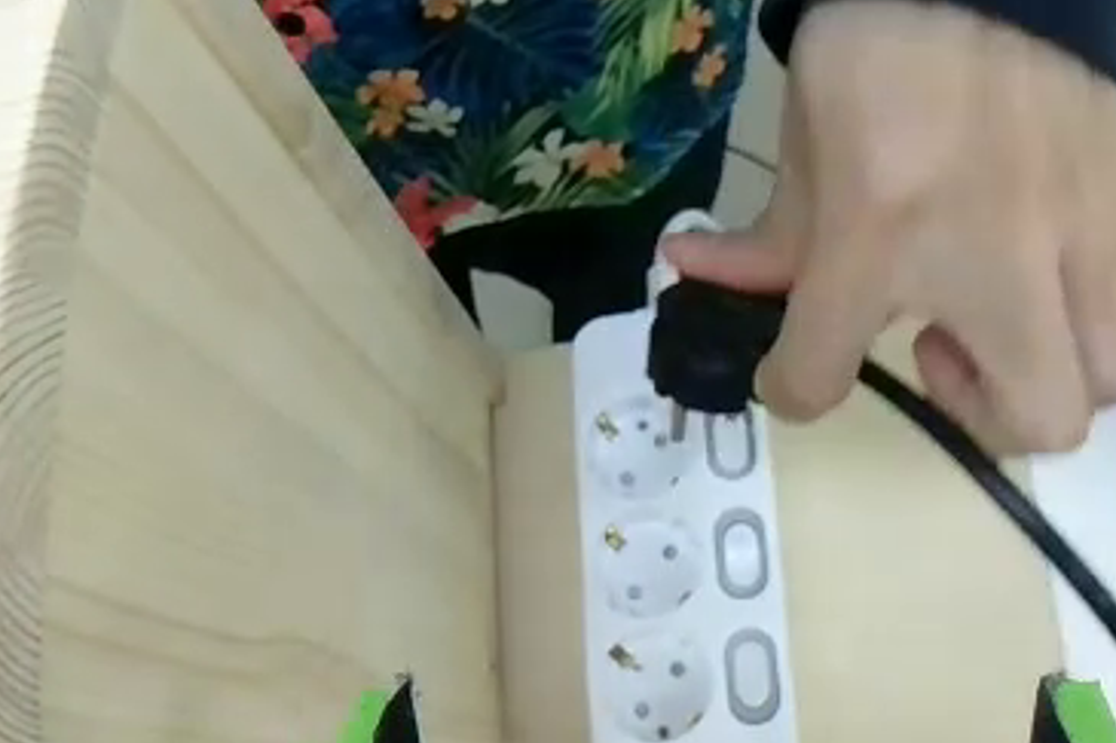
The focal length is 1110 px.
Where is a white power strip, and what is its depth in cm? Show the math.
Pixel: (692, 713)
Edge pixels: (585, 562), (778, 549)
Size in the image = sqrt((778 - 585)^2 + (562 - 549)^2) = 193 px
Actual size: about 6.6 cm
Depth = focal length * actual size / size in the image = 1110 * 6.6 / 193 = 38.0 cm
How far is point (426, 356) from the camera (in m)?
0.347
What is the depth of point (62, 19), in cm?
15.4
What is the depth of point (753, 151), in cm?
157.5
